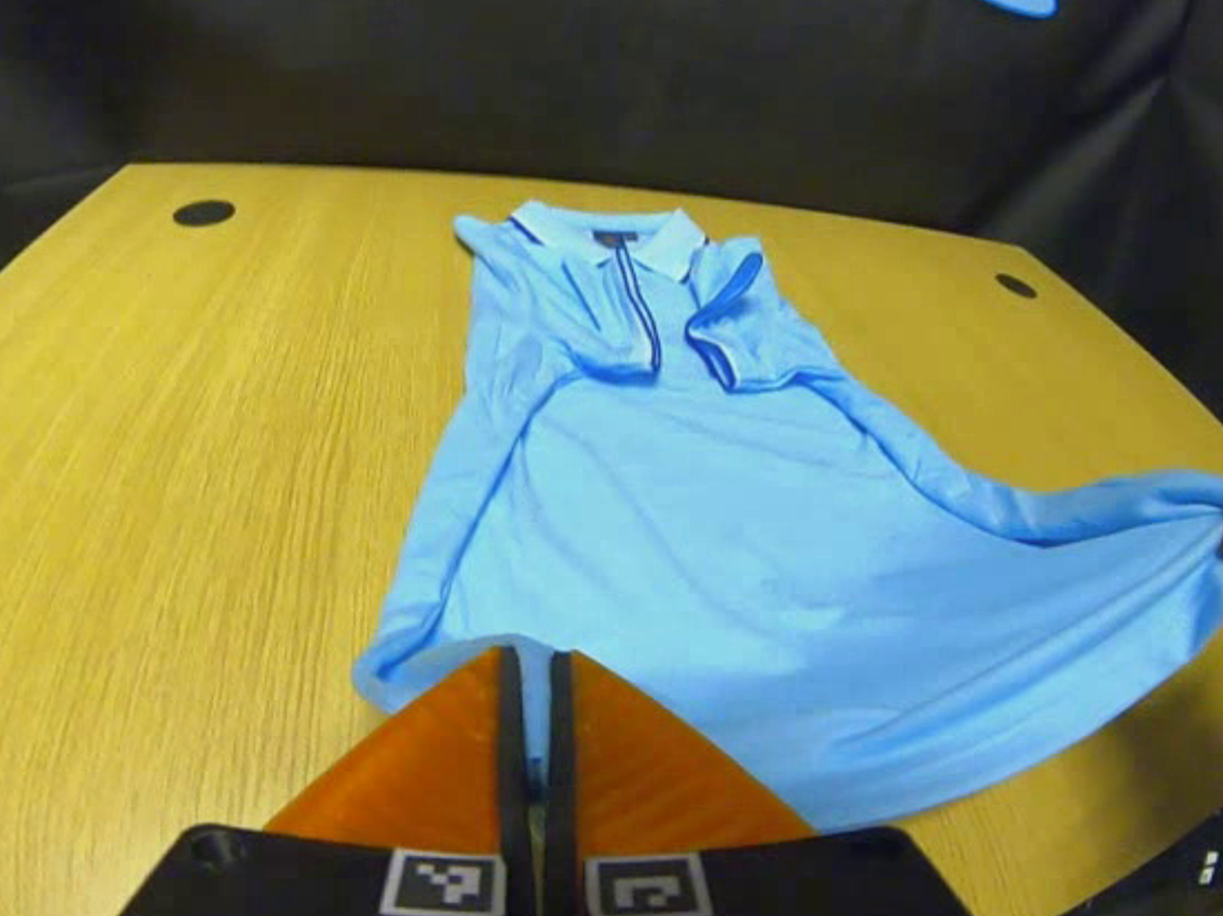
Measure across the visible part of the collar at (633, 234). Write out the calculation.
Real size ≈ 15.1 cm
Endpoints: (522, 207), (699, 250)
Apparent size = sqrt((699 - 522)^2 + (250 - 207)^2) = 182 px
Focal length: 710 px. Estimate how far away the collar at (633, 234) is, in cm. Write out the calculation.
Depth = focal length * real size / apparent size = 710 * 15.1 / 182 = 58.9 cm
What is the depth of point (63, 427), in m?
0.309
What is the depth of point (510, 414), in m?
0.355
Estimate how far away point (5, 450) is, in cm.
28.6
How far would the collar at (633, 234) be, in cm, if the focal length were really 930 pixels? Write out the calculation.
Depth = focal length * real size / apparent size = 930 * 15.1 / 182 = 77.2 cm
